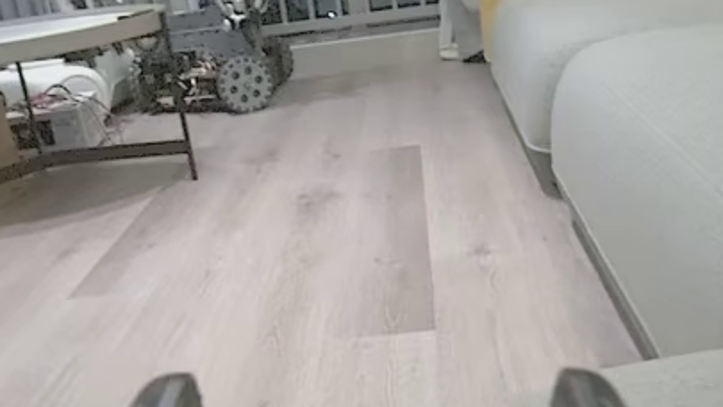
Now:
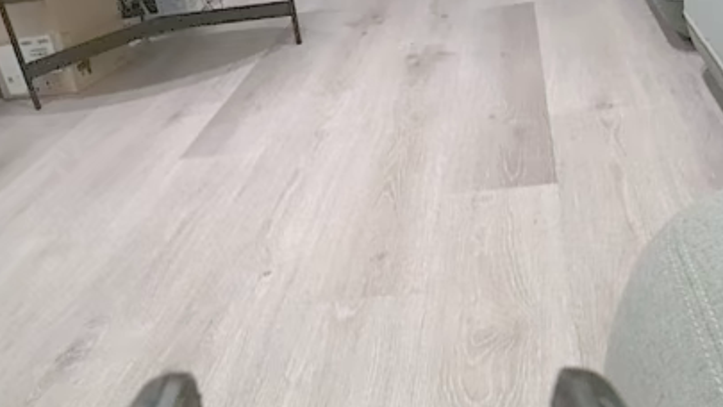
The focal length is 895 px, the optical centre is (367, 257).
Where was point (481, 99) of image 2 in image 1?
[367, 243]
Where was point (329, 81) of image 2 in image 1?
[221, 219]
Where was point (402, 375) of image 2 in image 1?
out of view
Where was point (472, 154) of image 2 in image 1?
[356, 300]
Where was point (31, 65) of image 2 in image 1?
out of view
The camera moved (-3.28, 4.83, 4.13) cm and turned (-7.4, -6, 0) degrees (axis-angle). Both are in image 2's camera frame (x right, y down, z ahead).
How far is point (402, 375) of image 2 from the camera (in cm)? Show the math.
In image 1: out of view, so can't triangulate
Estimated depth ≈ 100.0 cm
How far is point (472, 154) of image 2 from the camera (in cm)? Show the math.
In image 1: (356, 300)
Lens distortion: small
With the camera's turn undone = (356, 300) rotated by (7.4, 6, 0) degrees = (450, 184)
Shift in y = 184 - 154 = 30 px
Pixels from centre = 184 - 257 = -73 px
Depth = (focal length * move down - pixels from centre * move ahead) / shift = (895 * 4.83 - (-73) * 4.13) / 30 = (4322.85 - (-301.49)) / 30 = 4624.34 / 30 = 154.1 cm
